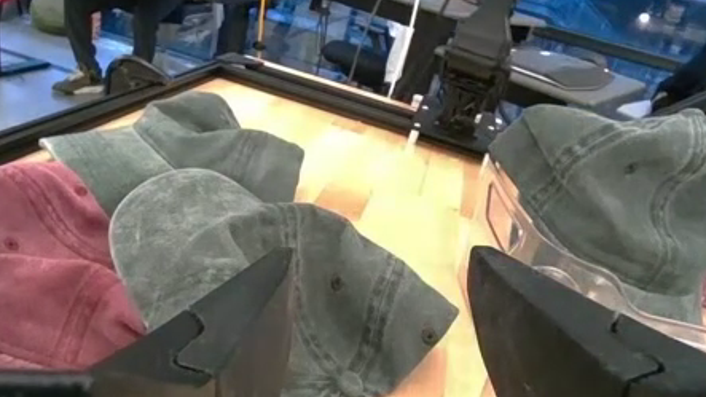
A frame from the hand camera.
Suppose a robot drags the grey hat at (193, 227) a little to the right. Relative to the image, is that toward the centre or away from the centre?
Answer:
Toward the centre
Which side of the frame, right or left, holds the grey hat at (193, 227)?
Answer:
Left
